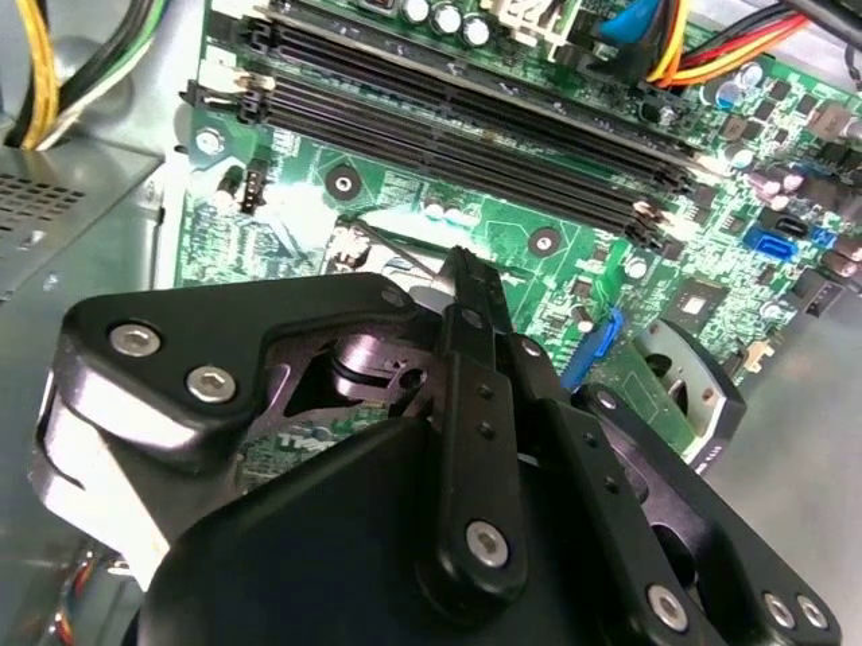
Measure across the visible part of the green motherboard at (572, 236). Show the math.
Real size ≈ 23.6 cm
Opposite edges: (188, 182), (821, 272)
Size in the image = sqrt((821 - 188)^2 + (272 - 182)^2) = 639 px
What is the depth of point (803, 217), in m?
0.193
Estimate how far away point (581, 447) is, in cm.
9.2
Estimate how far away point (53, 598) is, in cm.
16.8
